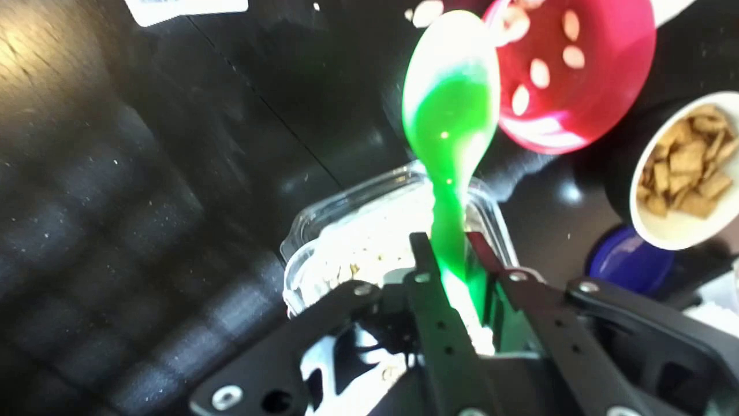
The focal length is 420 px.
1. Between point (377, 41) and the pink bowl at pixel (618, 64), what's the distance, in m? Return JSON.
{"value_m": 0.170}
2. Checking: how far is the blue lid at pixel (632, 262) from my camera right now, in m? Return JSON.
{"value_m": 0.403}
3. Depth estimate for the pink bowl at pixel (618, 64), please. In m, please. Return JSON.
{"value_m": 0.297}
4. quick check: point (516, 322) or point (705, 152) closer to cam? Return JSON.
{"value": "point (516, 322)"}
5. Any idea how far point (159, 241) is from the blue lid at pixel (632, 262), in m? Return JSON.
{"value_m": 0.410}
